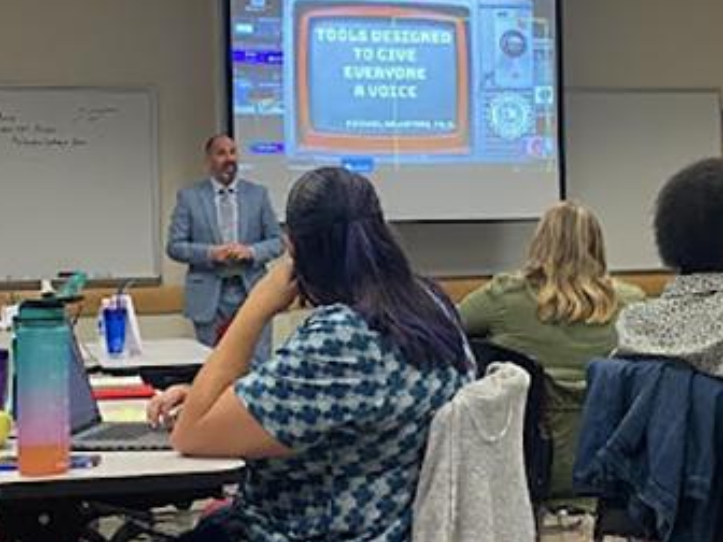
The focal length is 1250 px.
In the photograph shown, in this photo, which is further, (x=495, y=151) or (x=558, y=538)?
(x=495, y=151)

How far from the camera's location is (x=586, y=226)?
132 inches

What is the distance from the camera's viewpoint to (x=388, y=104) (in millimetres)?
6421

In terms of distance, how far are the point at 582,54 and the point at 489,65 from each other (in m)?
0.82

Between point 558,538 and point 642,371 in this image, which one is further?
point 558,538

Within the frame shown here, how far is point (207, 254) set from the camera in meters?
5.55

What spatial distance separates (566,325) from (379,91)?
3353mm

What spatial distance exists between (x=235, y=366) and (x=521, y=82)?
4.79 m

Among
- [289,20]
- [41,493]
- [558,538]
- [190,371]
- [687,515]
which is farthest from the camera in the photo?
[289,20]

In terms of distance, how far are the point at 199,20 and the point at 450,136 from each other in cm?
145

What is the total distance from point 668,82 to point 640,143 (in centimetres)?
40

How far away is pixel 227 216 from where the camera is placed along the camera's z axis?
5835 millimetres

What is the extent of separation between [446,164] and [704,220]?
13.6 ft

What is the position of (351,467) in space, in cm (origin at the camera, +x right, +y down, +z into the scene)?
(-1, 30, 191)

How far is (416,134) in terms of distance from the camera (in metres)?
6.48

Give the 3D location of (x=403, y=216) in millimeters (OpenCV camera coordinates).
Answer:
(218, -285, 6498)

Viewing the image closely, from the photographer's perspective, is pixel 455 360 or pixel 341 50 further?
pixel 341 50

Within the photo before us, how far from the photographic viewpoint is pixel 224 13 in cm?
618

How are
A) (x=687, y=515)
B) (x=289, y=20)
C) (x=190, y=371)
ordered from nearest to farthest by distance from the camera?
(x=687, y=515) < (x=190, y=371) < (x=289, y=20)

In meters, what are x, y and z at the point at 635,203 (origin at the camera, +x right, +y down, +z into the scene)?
(1.56, -0.39, 7.11)

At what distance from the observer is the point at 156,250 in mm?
6523

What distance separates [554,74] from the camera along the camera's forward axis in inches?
258

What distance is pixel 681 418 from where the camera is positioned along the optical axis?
2282 mm
